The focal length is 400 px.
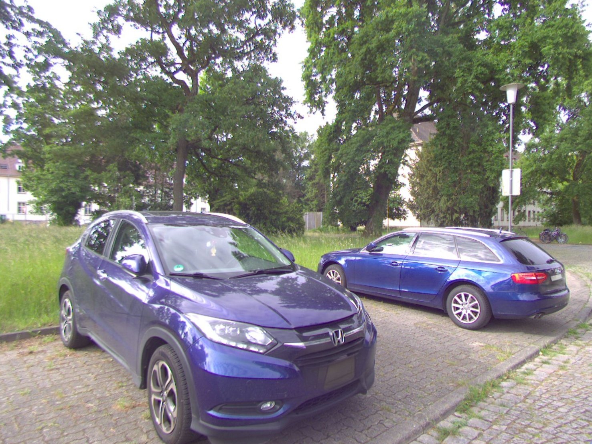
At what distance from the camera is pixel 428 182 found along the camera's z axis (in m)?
40.9

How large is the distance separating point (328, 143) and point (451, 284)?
24.1 meters

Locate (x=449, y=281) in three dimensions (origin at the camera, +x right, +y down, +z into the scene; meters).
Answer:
(2.37, 0.88, 6.07)

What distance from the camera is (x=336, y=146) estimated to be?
93.7 ft

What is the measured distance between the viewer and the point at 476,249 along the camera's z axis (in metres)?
6.22

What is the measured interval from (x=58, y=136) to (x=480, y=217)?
4666 cm

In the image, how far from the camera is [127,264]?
3.28 meters

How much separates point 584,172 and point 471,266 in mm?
50330

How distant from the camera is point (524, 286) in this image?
17.6 ft

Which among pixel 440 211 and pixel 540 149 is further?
pixel 540 149

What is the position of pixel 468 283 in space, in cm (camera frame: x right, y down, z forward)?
(259, 89, 594)

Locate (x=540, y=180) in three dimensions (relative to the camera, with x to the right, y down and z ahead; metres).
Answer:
(29.66, -4.82, 47.68)

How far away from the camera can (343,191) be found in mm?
22960

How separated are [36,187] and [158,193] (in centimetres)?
1339

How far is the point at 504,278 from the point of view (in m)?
5.51

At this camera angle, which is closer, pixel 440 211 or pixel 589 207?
pixel 440 211

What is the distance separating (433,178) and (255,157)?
2327cm

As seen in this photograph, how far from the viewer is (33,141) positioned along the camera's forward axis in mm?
43130

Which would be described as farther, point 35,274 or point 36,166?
point 36,166

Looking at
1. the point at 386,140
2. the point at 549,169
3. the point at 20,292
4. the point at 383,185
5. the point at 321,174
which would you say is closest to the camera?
the point at 20,292

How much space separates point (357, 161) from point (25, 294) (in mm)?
18636

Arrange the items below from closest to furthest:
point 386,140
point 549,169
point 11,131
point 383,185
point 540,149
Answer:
1. point 386,140
2. point 383,185
3. point 11,131
4. point 540,149
5. point 549,169

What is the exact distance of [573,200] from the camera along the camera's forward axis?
5054 cm
